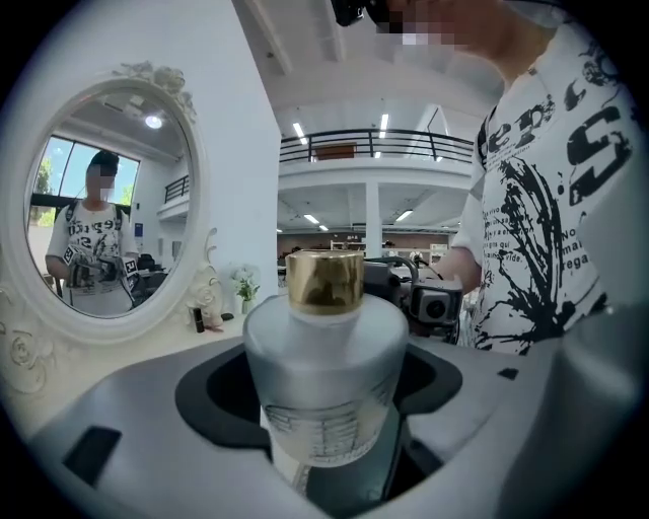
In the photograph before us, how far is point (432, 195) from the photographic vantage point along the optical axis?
9.427 feet

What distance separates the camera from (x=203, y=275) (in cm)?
41.9

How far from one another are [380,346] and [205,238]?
0.551 m

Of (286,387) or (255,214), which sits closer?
(286,387)

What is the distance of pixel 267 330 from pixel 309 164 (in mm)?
3362

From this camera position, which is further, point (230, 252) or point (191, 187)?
point (230, 252)

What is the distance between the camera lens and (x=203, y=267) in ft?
1.376

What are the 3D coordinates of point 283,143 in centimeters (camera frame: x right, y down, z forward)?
(-100.3, -291.0, 320.8)

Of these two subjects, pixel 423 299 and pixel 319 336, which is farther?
pixel 423 299

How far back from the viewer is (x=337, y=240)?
17.044ft

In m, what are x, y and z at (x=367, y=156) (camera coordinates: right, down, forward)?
(0.956, -2.254, 2.894)

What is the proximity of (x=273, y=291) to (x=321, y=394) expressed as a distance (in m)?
1.021

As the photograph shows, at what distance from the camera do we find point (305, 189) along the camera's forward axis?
3.041 metres

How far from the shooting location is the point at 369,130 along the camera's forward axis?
270.7 cm

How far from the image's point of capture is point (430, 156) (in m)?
2.617

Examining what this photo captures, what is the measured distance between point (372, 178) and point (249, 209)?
2634mm

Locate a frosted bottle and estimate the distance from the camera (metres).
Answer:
[325, 375], 0.062 metres

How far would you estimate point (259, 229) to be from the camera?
2.664 ft
